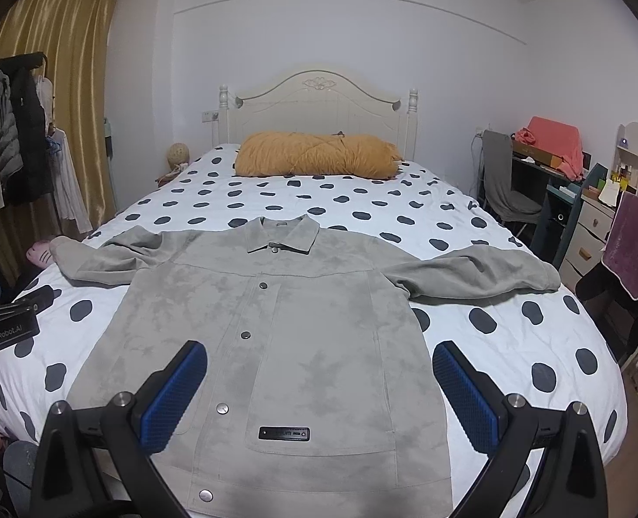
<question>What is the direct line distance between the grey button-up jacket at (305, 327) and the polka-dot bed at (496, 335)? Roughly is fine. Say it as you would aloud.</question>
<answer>Thirty-four centimetres.</answer>
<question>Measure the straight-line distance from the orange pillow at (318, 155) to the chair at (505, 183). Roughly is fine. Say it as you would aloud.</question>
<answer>One hundred twenty-five centimetres.</answer>
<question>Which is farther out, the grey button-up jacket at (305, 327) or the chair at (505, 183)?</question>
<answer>The chair.</answer>
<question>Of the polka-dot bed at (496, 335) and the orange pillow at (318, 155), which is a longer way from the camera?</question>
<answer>The orange pillow.</answer>
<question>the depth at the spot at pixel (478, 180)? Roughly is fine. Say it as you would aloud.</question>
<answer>One hundred ninety-eight centimetres.</answer>
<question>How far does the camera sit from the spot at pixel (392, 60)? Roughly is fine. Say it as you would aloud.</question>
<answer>One hundred fifty-four centimetres.</answer>
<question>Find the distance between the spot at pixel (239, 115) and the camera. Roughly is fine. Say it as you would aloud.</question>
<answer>One hundred seventy-seven centimetres.</answer>
